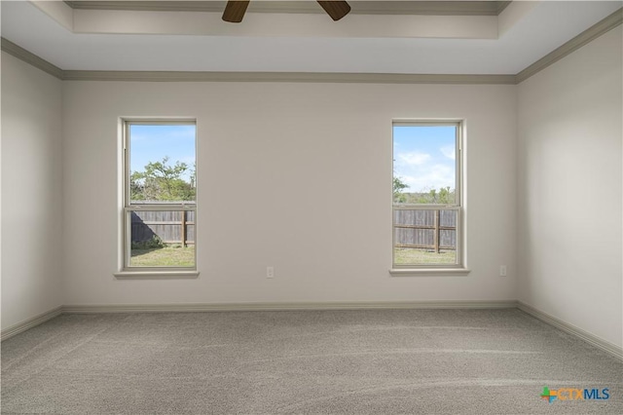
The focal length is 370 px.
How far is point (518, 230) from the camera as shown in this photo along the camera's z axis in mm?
4227

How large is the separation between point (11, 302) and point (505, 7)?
5.05 m

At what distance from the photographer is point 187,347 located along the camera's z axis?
10.2 ft

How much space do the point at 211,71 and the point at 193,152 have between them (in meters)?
0.92

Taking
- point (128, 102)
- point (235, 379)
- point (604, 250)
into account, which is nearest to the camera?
point (235, 379)

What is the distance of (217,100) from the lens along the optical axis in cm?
412

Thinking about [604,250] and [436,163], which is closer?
[604,250]

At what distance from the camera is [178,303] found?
4125 millimetres

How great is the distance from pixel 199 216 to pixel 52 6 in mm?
2208

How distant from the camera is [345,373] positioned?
2.62 m

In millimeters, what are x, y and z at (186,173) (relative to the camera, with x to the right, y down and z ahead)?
(-1442, -387, 4293)

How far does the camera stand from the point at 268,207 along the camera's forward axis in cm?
414

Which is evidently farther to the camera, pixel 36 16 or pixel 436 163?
pixel 436 163

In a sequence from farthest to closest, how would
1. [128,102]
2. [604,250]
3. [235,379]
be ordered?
[128,102]
[604,250]
[235,379]

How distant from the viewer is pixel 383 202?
4.19 metres

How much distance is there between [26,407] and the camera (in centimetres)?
220

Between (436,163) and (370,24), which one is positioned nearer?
(370,24)

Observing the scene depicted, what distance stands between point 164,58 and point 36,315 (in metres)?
2.83

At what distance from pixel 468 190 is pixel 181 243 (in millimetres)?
3342

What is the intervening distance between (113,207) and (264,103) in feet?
6.61

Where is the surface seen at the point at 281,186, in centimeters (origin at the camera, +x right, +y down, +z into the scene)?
(-33, -23, 415)

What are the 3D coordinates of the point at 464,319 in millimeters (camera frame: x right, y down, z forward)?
(1579, 1148, 3836)

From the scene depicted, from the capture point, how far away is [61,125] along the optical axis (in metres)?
4.04
